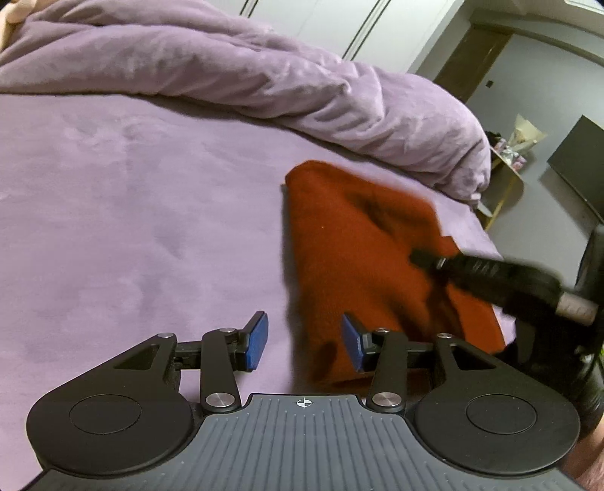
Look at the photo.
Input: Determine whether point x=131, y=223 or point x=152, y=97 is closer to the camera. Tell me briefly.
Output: Between point x=131, y=223 and point x=152, y=97, the one closer to the camera is point x=131, y=223.
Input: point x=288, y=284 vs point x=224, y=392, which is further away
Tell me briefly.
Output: Between point x=288, y=284 and point x=224, y=392, the greater distance from the camera belongs to point x=288, y=284.
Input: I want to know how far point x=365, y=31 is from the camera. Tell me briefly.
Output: The camera is separated from point x=365, y=31 by 1489 millimetres.
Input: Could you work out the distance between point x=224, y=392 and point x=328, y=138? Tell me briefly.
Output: Point x=224, y=392 and point x=328, y=138 are 521 millimetres apart.
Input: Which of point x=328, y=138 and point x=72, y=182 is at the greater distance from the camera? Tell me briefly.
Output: Of point x=328, y=138 and point x=72, y=182, the one with the larger depth is point x=328, y=138.
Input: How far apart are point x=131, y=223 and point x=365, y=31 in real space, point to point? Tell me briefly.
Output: The estimated distance from point x=365, y=31 to point x=131, y=223 is 2041 millimetres.
